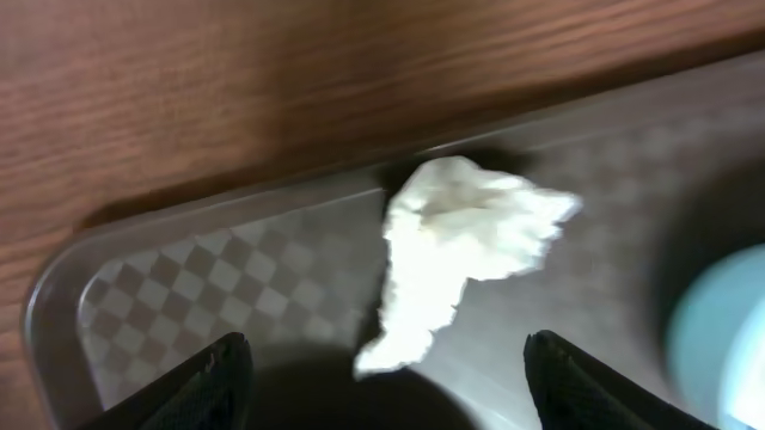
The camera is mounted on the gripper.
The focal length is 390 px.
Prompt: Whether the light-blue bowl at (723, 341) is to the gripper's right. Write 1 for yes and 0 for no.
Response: 1

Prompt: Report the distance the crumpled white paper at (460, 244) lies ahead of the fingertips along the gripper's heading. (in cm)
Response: Around 5.3 cm forward.

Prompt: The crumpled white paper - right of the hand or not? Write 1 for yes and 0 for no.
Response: 1

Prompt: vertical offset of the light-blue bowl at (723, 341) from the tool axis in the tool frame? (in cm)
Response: Shift 3.6 cm down.

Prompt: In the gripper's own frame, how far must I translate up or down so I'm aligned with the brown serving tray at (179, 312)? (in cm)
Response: Go 4.7 cm down.

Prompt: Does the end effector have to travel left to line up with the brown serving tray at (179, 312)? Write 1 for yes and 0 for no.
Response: 1

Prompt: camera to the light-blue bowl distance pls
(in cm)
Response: Looks like 14.8 cm.

